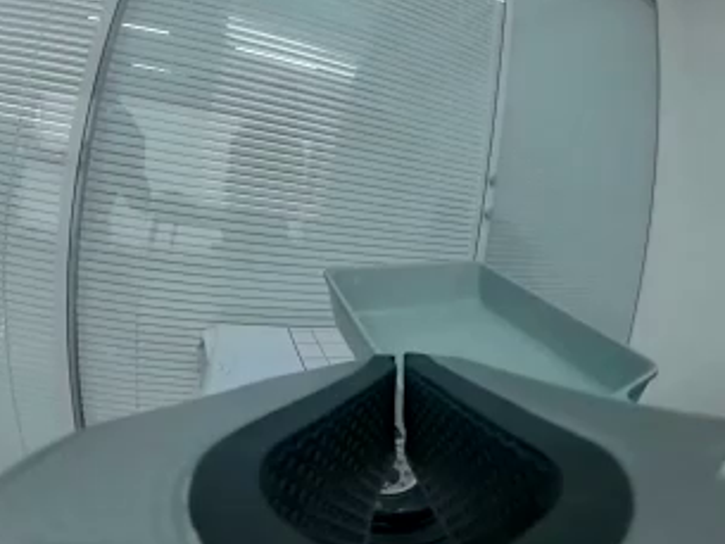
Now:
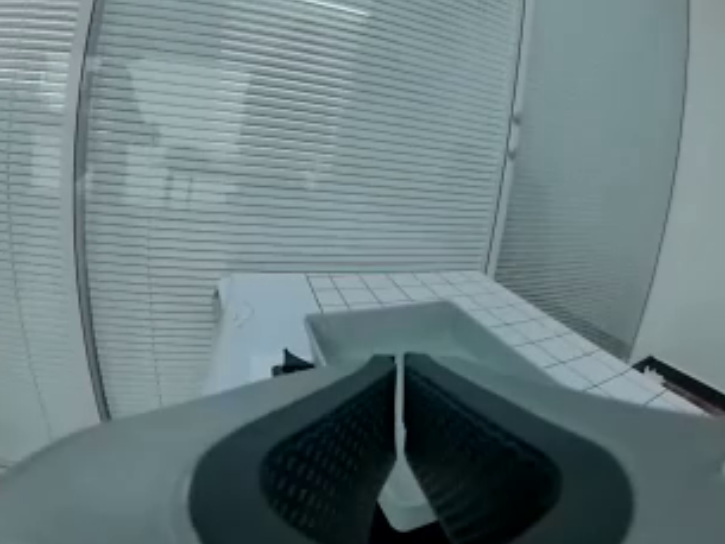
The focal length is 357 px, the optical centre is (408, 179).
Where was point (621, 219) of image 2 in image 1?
[595, 269]
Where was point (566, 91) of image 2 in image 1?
[540, 148]
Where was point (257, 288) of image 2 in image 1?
[241, 340]
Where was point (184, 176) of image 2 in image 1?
[174, 221]
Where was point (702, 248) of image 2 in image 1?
[676, 295]
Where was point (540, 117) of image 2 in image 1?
[515, 177]
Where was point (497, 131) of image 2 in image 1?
[474, 186]
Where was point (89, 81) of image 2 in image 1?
[93, 123]
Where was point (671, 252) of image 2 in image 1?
[646, 300]
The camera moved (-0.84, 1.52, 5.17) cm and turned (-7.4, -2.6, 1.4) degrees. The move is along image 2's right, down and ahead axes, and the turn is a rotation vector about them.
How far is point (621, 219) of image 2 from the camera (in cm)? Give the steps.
In image 1: (595, 269)
Lens distortion: too large to triangulate
Estimated depth ≈ 124.7 cm
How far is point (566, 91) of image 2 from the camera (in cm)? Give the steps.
In image 1: (540, 148)
Lens distortion: too large to triangulate
Estimated depth ≈ 104.3 cm
